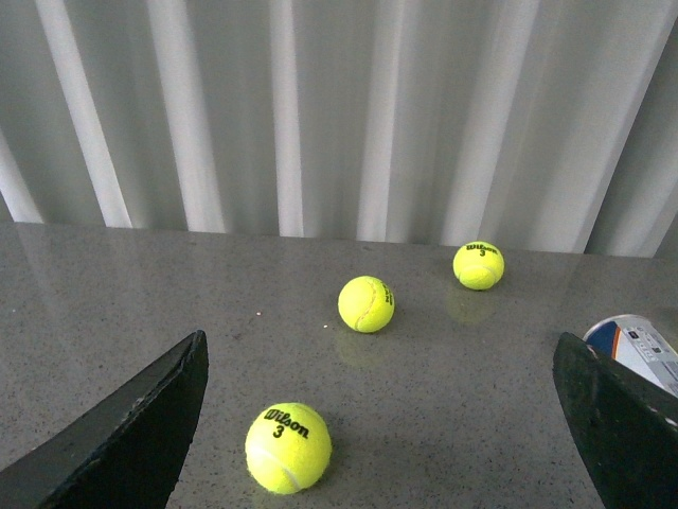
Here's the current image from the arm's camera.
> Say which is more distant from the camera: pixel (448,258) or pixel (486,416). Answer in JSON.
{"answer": "pixel (448,258)"}
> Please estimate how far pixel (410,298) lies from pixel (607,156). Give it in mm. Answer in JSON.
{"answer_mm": 361}
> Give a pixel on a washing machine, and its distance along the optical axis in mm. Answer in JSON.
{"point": null, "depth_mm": null}
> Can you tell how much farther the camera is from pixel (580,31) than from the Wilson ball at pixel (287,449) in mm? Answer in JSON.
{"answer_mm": 233}
